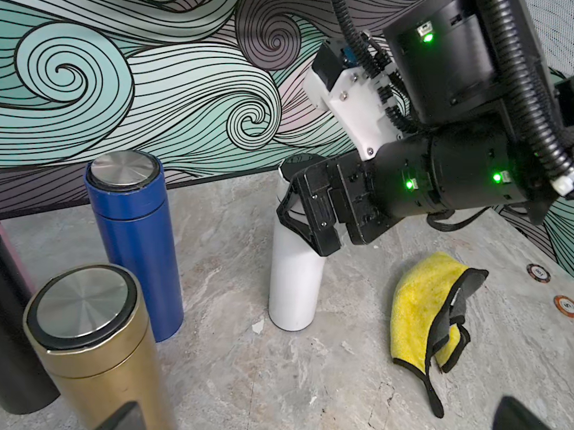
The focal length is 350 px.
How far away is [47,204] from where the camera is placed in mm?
637

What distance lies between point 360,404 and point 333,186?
0.910 feet

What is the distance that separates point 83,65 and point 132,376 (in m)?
0.47

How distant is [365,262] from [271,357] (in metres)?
0.22

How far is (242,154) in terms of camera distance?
29.21 inches

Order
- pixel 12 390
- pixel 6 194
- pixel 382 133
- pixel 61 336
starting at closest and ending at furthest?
pixel 61 336, pixel 382 133, pixel 12 390, pixel 6 194

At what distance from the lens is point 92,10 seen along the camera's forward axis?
504 millimetres

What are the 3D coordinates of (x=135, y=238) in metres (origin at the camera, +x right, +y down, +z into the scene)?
(-0.140, 0.021, 0.345)

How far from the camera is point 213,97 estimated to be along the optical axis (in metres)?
0.65

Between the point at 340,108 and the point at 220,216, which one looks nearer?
the point at 340,108

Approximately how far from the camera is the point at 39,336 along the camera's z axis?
0.22 meters

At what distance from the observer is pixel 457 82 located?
0.18 meters

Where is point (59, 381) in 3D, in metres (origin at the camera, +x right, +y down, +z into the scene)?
(-0.141, 0.098, 0.235)

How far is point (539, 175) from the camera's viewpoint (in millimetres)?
185

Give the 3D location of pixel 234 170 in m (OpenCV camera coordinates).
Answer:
(-0.108, -0.088, 0.760)

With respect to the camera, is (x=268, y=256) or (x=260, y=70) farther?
(x=260, y=70)

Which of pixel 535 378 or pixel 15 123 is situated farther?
pixel 15 123

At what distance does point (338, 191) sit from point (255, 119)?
471mm

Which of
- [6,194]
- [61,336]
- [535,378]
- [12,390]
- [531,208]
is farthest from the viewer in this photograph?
[6,194]

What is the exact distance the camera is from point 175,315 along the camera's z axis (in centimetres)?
44.7

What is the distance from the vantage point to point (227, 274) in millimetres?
541

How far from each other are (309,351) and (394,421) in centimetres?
12.8

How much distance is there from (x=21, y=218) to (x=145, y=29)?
0.34m
